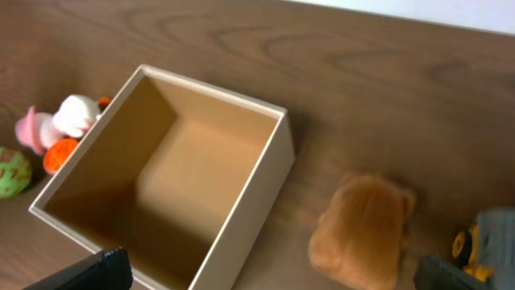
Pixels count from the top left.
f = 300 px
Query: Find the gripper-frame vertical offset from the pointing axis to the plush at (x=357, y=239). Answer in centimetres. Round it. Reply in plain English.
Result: The TCP, moving up or down in gripper coordinates to center on the plush at (x=357, y=239), needs to go 9 cm down.
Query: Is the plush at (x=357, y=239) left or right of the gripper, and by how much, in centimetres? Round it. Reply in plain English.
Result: The sideways correction needed to align the end effector with the plush at (x=357, y=239) is 7 cm right.
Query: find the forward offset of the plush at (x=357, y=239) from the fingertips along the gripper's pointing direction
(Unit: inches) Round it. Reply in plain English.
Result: The fingertips would draw level with the plush at (x=357, y=239) after a forward move of 5 in.
